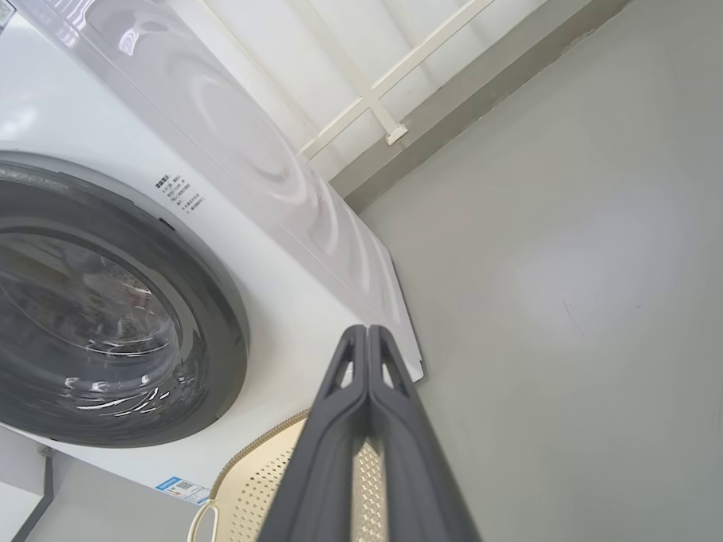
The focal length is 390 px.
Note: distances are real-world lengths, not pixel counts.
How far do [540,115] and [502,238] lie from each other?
0.41 metres

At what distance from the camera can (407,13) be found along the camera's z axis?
111.8 centimetres

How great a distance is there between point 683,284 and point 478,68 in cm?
99.0

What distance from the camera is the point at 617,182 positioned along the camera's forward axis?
0.66 m

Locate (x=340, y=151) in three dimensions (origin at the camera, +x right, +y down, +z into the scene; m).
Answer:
(-0.070, -0.398, 1.310)

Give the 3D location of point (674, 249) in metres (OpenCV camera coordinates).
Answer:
(0.414, -0.029, 0.518)

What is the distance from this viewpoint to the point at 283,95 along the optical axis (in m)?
1.17

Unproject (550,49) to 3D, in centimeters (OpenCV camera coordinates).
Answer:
(53.2, -62.7, 110.3)

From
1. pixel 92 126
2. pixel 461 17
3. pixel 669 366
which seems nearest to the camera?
pixel 92 126

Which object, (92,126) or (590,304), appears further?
(590,304)

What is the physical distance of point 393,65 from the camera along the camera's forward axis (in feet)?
3.89

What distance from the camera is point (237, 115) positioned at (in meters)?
0.53

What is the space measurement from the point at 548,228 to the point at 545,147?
0.879 feet

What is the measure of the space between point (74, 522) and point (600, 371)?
1556mm

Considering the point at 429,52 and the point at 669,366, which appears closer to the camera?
the point at 669,366

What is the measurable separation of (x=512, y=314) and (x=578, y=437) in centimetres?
21.5

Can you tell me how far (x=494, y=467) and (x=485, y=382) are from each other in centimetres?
12.1

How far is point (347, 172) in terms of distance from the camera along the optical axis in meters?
1.28

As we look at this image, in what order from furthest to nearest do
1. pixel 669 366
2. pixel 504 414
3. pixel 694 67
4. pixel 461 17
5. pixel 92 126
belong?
1. pixel 461 17
2. pixel 694 67
3. pixel 504 414
4. pixel 669 366
5. pixel 92 126

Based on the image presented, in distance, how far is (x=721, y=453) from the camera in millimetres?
358

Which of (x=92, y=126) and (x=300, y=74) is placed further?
(x=300, y=74)

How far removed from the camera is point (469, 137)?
3.775 ft

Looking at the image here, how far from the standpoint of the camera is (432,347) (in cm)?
69.7
